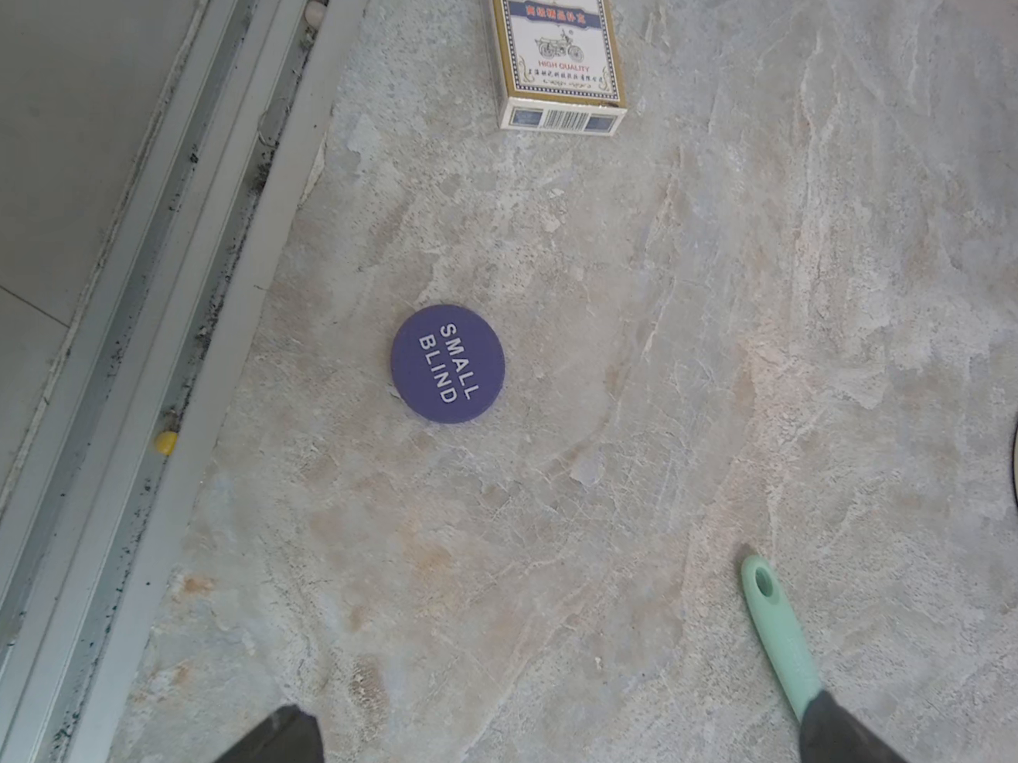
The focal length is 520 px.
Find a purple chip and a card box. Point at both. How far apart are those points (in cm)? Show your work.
Purple chip: at (447, 362), depth ≈ 21.6 cm
Card box: at (557, 32), depth ≈ 23.9 cm
Gap across the image ≈ 15.3 cm
Depth gap = 23.9 - 21.6 = 2.3 cm
Total distance = sqrt(gap across the image^2 + depth gap^2) = sqrt(15.3^2 + 2.3^2) = 15.5 cm
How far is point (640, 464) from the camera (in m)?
0.24
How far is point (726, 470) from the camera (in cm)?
25.8
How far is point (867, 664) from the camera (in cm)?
27.1
